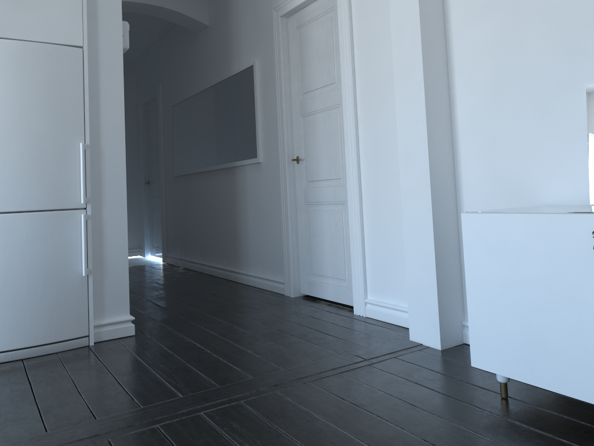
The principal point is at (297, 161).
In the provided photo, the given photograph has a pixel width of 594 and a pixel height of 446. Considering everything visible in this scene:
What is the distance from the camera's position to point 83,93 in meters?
3.16

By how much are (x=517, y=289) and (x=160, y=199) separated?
6131 mm

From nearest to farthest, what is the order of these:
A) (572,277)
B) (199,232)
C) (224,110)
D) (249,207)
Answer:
(572,277) < (249,207) < (224,110) < (199,232)

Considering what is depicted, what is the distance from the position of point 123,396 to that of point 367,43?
2.50m

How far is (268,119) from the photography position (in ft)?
15.0

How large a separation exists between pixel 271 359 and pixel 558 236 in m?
1.55

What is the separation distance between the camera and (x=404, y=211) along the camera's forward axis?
2864 millimetres

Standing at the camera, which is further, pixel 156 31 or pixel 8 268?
pixel 156 31

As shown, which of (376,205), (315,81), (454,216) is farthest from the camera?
(315,81)

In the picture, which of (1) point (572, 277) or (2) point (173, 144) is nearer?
(1) point (572, 277)

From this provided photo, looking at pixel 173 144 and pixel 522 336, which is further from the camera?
pixel 173 144

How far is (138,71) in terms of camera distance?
8.07 m

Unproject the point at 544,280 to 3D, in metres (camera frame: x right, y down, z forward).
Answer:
(0.86, 0.41, 1.79)

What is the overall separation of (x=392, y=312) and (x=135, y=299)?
2357mm

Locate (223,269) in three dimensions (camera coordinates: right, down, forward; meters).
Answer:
(-0.77, 1.12, 5.33)

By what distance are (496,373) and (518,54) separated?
1.46 m

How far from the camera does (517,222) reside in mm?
1872

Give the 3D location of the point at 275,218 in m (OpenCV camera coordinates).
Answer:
(-0.19, 0.50, 4.47)

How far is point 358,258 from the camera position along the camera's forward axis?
3.47 metres

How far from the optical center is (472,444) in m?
1.67

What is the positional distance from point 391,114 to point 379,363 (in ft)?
4.92

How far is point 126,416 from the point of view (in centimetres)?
201

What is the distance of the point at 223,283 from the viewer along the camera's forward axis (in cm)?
503
